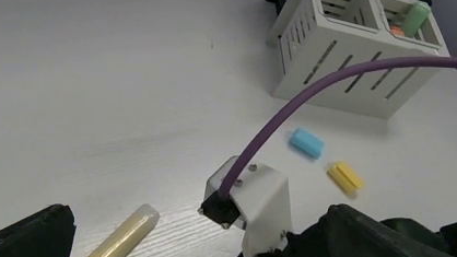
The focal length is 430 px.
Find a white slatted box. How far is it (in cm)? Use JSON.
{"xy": [332, 25], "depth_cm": 48.3}
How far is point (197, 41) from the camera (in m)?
0.588
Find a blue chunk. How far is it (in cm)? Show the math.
Position in the image: (303, 140)
Opposite edges: (293, 134), (321, 151)
Apparent size = √((321 - 293)² + (151 - 134)²) = 33 px
Actual size ≈ 4.1 cm
Distance from the camera = focal length × actual size / apparent size = 430 × 4.1 / 33 = 53.4 cm
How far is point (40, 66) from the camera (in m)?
0.486
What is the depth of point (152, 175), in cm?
45.7
